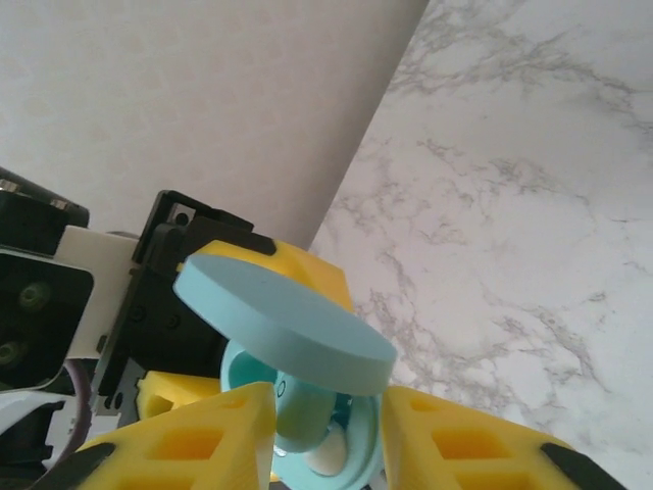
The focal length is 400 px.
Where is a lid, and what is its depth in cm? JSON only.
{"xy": [281, 322], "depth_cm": 7.5}
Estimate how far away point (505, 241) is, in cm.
43.4
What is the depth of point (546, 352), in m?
0.368
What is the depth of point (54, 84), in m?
0.526
